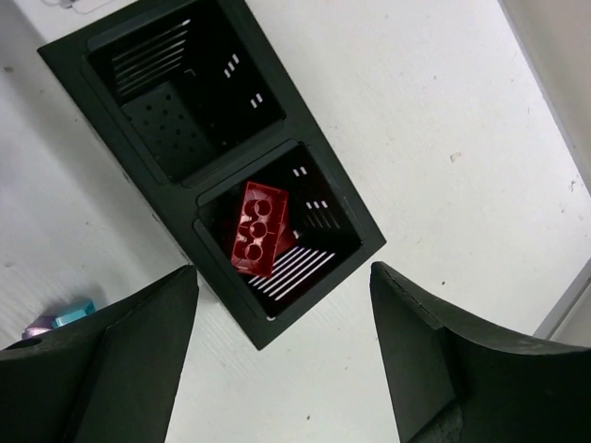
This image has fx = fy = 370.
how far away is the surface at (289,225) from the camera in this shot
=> About 31.8 cm
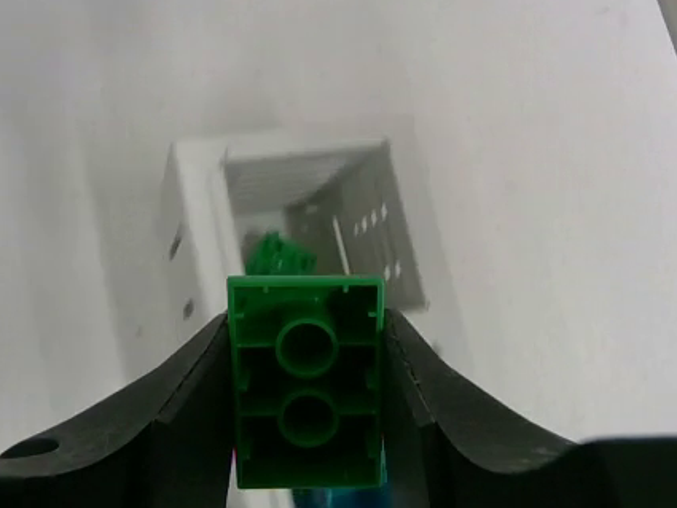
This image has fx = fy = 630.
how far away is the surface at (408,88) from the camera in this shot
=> About 44.1 cm
